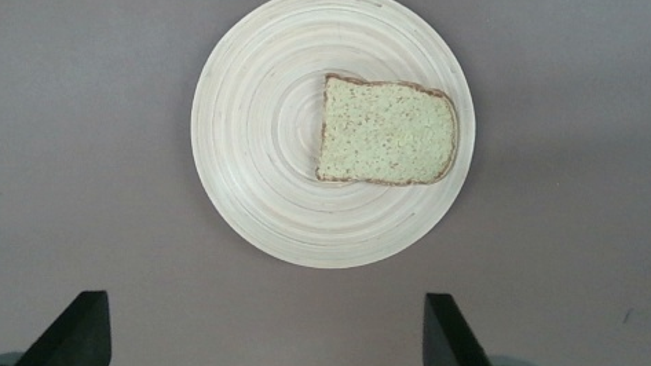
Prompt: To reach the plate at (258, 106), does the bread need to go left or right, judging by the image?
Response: left

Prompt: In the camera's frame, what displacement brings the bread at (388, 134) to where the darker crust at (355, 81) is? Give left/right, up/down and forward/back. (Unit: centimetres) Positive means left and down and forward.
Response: (3.5, -5.6, 0.3)

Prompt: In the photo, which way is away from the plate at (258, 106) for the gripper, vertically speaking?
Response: down

